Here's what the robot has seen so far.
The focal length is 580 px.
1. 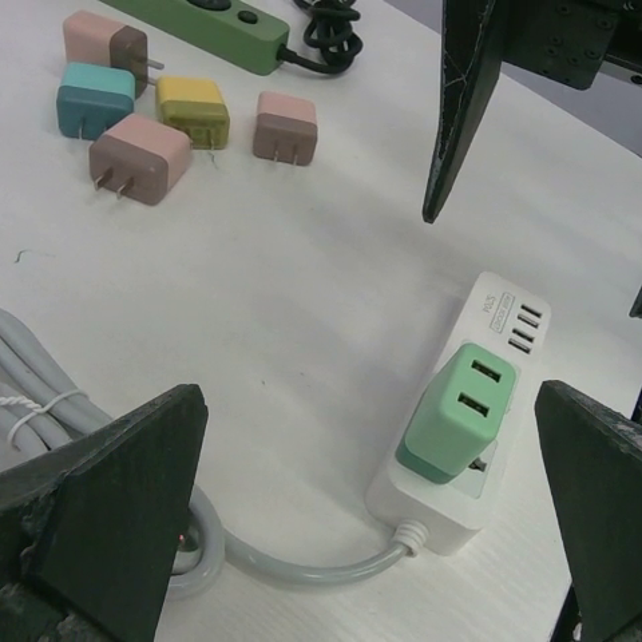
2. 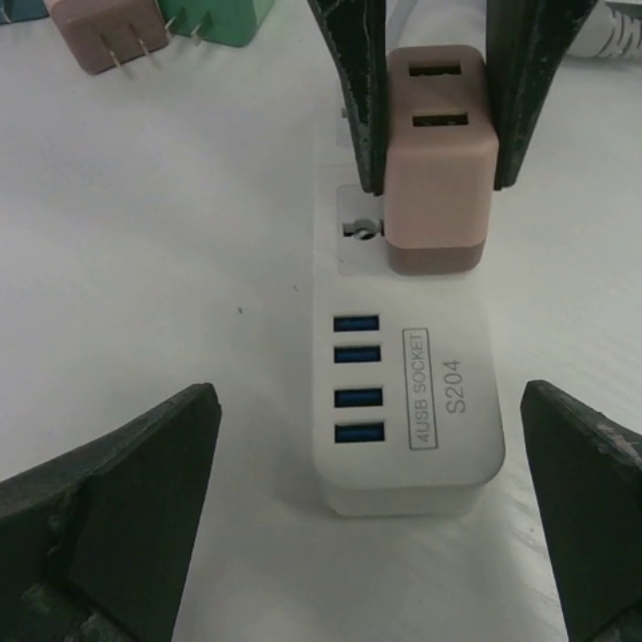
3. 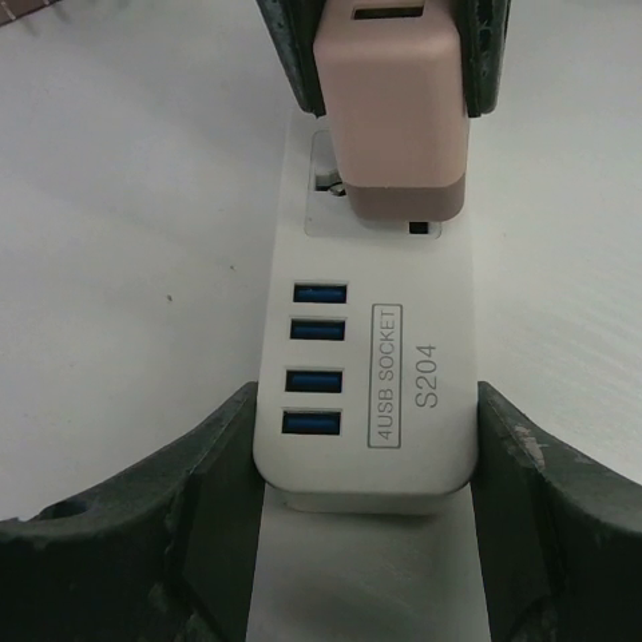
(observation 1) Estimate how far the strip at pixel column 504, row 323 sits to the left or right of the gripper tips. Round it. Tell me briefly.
7 cm to the right.
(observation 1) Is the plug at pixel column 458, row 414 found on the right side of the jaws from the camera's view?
Yep
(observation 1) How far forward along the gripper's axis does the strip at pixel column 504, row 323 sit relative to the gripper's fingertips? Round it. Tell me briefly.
Estimated 12 cm.
